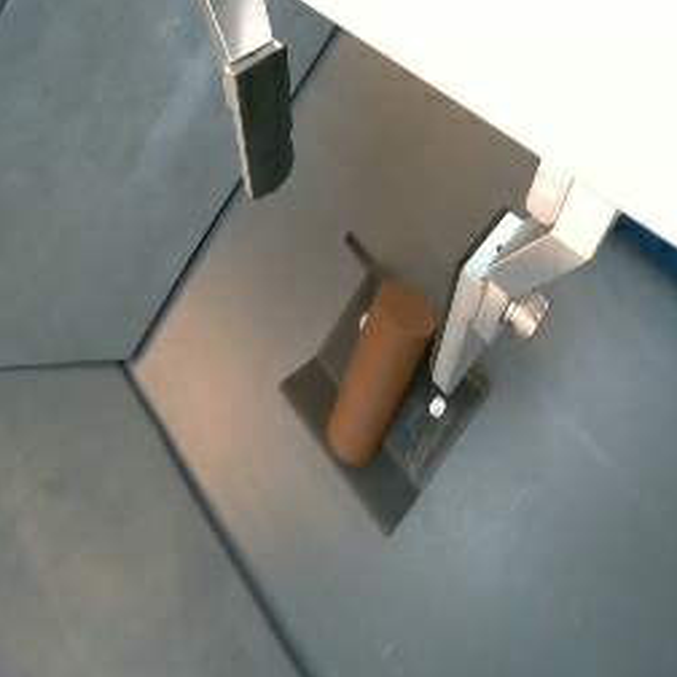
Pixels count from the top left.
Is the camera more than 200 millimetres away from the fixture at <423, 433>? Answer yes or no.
Yes.
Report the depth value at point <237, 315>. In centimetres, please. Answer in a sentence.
Seen from the camera, point <237, 315> lies at a depth of 39.7 centimetres.
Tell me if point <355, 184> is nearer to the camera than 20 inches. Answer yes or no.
Yes.
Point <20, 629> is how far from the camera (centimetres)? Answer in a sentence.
In camera coordinates, point <20, 629> has a depth of 30.3 centimetres.
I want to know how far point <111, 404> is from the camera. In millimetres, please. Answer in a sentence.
Point <111, 404> sits 407 millimetres from the camera.
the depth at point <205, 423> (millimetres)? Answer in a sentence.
Seen from the camera, point <205, 423> lies at a depth of 396 millimetres.
